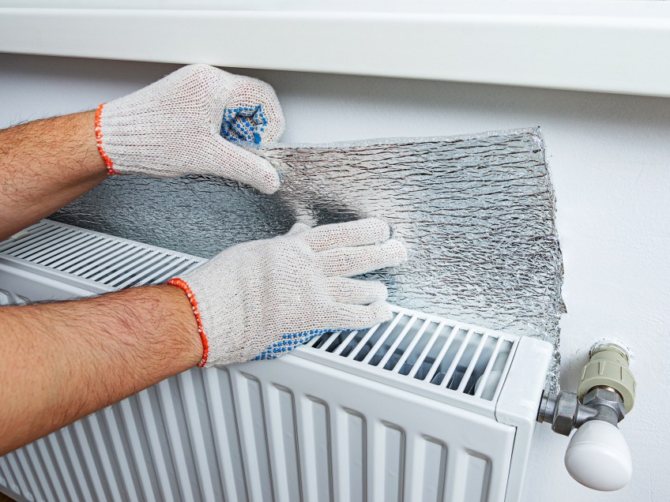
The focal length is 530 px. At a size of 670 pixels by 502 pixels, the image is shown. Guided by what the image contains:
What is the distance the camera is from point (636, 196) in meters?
0.45

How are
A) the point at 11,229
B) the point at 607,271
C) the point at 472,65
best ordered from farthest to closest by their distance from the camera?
the point at 11,229
the point at 607,271
the point at 472,65

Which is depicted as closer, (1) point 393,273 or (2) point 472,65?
(2) point 472,65

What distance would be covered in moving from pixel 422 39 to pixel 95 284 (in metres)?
0.45

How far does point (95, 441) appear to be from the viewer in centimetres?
76

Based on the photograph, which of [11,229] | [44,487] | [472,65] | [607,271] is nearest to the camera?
[472,65]

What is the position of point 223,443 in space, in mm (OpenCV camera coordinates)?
(-131, 228, 624)

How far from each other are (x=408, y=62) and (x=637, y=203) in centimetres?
23

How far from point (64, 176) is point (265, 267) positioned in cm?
27

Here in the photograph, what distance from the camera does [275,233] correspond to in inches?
24.9

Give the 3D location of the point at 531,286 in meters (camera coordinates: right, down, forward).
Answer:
(0.19, 0.03, 0.51)

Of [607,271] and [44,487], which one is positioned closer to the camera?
[607,271]

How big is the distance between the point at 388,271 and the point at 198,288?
0.65ft

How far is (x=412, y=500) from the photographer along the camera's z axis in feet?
1.68

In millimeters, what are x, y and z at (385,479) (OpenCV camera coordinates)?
(50, 228, 524)

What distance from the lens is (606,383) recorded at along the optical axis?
48cm

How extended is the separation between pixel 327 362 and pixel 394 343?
67 mm

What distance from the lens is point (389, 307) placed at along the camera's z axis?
560 mm

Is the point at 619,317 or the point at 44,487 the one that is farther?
the point at 44,487

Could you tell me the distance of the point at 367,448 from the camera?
512 mm

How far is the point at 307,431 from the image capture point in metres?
0.54

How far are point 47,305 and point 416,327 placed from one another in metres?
0.35

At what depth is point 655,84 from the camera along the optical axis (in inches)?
14.5
